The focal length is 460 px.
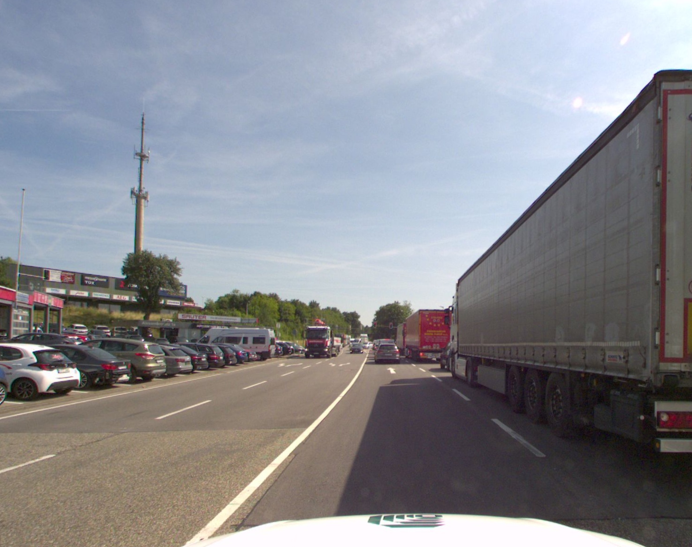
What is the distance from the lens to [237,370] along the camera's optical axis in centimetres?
2644

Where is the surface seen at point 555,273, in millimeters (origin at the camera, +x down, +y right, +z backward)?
(-21, 3217, -6693)

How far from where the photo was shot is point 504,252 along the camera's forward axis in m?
10.4

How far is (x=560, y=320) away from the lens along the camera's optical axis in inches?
257

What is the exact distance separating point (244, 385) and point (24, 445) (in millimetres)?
9536

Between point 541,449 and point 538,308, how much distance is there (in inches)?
104

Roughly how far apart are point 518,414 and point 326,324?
1525 inches

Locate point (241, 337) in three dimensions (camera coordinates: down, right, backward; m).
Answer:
(5.38, -8.50, -39.00)

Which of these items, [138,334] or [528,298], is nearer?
[528,298]

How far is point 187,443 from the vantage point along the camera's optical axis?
23.8 ft

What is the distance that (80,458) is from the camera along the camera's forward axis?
21.8 ft

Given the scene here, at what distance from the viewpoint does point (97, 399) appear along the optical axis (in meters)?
13.8

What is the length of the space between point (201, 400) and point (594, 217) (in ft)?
36.1

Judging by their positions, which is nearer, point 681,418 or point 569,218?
point 681,418

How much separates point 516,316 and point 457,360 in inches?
359

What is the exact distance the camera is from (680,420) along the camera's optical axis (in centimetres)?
398

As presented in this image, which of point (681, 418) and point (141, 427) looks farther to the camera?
point (141, 427)

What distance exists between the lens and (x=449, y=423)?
806 cm

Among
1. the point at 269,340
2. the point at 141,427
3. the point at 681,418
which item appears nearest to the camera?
the point at 681,418

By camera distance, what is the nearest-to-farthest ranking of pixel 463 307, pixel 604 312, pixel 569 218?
pixel 604 312
pixel 569 218
pixel 463 307

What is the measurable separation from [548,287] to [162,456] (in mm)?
6354

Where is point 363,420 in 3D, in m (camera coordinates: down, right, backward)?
(2.86, 0.38, -8.73)

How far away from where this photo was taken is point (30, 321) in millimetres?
40831
